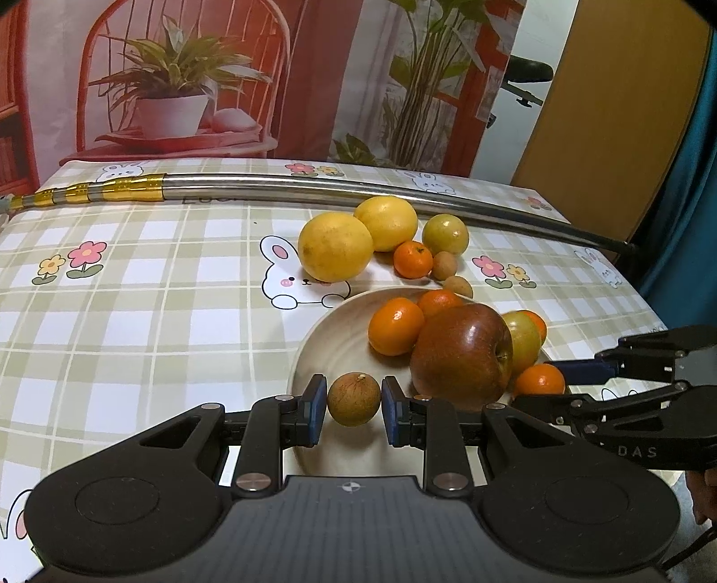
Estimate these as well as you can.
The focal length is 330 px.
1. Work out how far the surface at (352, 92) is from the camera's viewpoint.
55 centimeters
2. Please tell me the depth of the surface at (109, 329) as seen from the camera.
17 centimeters
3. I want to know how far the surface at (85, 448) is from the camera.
12 centimeters
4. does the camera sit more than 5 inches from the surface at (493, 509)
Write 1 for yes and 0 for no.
0
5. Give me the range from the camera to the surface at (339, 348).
20 centimeters
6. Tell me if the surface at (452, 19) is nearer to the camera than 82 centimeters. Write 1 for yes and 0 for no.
1
